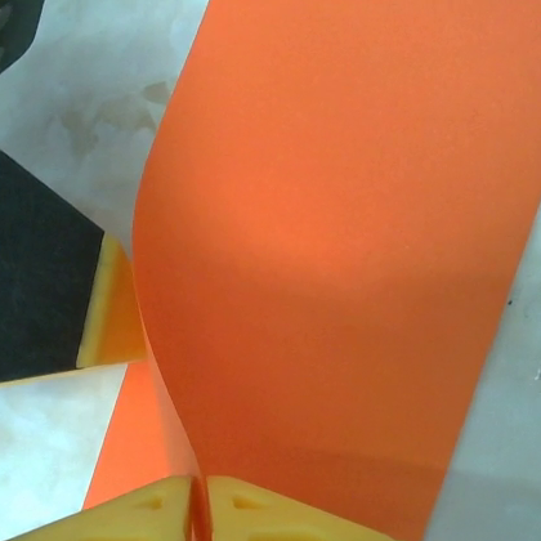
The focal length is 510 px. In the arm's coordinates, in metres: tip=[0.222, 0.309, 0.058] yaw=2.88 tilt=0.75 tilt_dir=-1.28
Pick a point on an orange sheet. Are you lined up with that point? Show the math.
Orange sheet: pixel (339, 226)
Spot straight below the gripper: (278, 467)
Error right in the image ≈ 0.020 m
Error up in the image ≈ 0.063 m
Image right, in the arm's axes = (cos(yaw), sin(yaw)) = (cos(2.88), sin(2.88)) = (-0.966, 0.259)
Image up, in the arm's axes = (-sin(yaw), cos(yaw)) = (-0.259, -0.966)
Move = error right × image right + error up × image up = 0.020 × (-0.966, 0.259) + 0.063 × (-0.259, -0.966) = (-0.036, -0.056) m
New position = tip + move = (0.222, 0.309) + (-0.036, -0.056) = (0.186, 0.253) m
Length of the move = √((-0.036)² + (-0.056)²) = 0.067 m
Lined up (within 0.02 m)? 0.067 ≥ 0.02, so no
